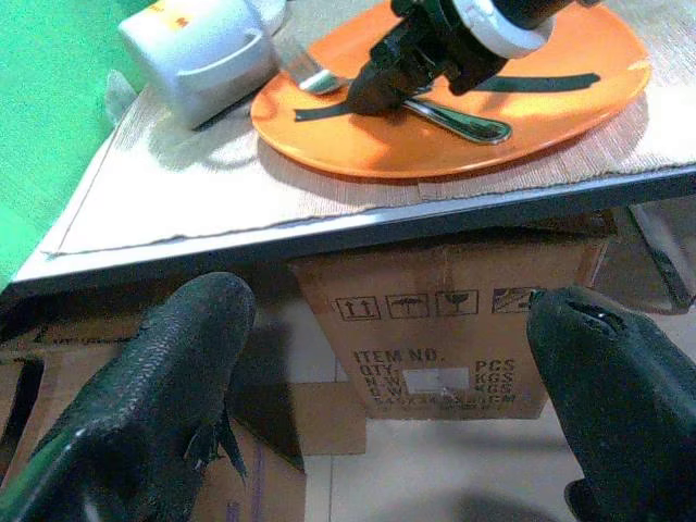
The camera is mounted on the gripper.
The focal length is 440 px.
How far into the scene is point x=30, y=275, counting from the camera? Approximately 27.4 centimetres.
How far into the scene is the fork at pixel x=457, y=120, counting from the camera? Approximately 26.7 centimetres.
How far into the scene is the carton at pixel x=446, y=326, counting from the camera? Approximately 55.3 centimetres.
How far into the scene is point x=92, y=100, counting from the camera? Approximately 33.9 centimetres.
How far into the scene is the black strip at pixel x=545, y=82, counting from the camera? Approximately 27.1 centimetres.
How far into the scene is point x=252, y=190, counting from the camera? Approximately 28.1 centimetres.
